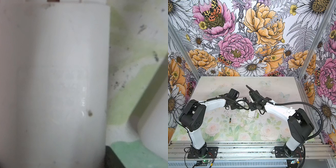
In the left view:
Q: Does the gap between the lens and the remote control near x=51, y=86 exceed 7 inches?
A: No.
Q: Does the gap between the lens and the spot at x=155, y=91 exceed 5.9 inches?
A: No.
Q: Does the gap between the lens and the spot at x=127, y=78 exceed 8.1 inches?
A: No.
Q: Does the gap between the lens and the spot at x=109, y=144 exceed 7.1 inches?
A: No.
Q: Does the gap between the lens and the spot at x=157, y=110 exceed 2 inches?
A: Yes.
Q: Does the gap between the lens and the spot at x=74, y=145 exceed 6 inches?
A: No.
